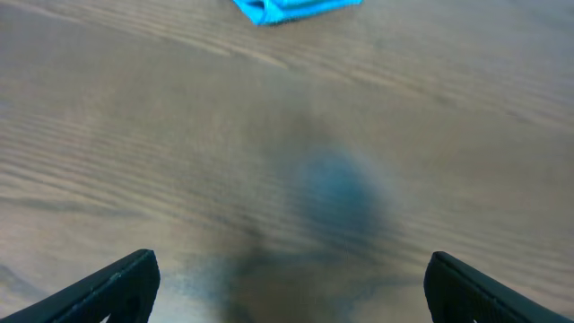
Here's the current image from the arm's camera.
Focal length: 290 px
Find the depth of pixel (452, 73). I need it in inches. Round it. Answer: 13 in
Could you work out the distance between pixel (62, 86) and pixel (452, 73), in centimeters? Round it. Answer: 40 cm
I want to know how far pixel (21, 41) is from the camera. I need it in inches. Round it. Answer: 11 in
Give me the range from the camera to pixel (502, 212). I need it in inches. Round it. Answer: 10 in
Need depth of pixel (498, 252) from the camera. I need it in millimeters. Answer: 237 mm
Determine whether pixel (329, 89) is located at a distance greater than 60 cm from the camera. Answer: Nope
